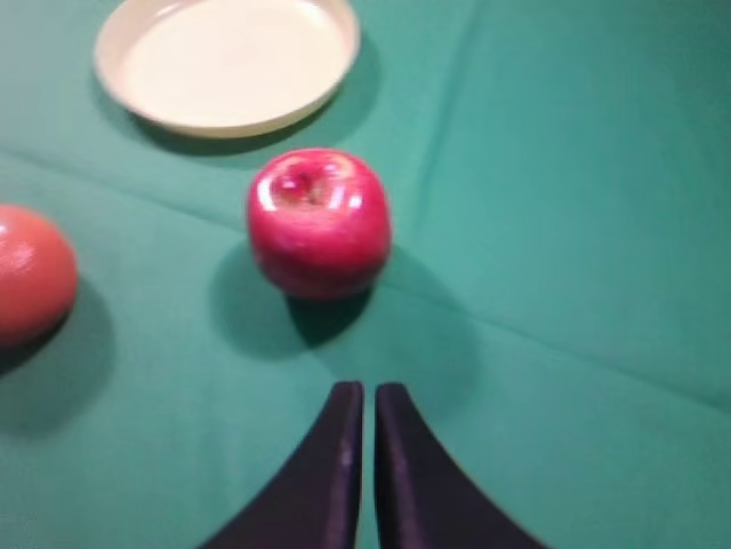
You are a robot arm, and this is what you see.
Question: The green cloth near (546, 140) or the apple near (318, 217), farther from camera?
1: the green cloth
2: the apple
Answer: 1

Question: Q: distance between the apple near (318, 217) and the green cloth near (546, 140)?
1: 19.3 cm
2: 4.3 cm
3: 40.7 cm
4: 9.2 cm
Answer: 1

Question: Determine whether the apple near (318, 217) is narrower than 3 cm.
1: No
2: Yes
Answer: 1

